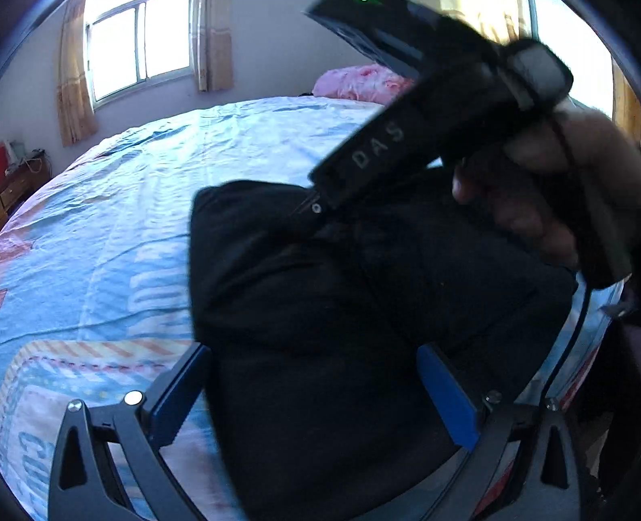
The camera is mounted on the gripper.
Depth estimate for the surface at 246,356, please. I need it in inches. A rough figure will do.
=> About 4 in from the camera.
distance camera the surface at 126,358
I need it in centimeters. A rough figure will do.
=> Maybe 10 cm.
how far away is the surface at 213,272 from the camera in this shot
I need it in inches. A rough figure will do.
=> 5 in, roughly.
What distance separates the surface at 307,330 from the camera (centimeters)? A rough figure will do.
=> Depth: 11 cm.
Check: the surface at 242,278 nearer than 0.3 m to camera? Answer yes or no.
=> yes
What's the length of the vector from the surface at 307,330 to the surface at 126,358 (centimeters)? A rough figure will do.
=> Straight line: 11 cm.
